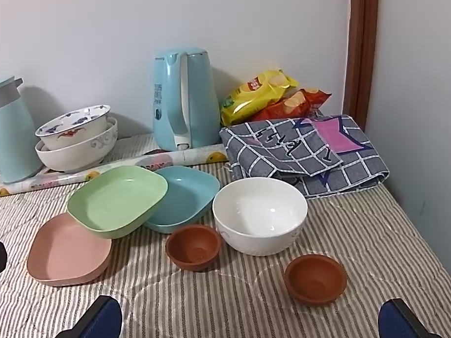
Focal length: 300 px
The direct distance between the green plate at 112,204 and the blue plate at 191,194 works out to 13 cm.
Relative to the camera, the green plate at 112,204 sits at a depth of 43 cm.
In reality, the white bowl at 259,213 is 12 cm wide.
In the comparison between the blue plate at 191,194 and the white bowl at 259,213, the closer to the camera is the white bowl.
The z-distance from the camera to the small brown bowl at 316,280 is 36 cm.
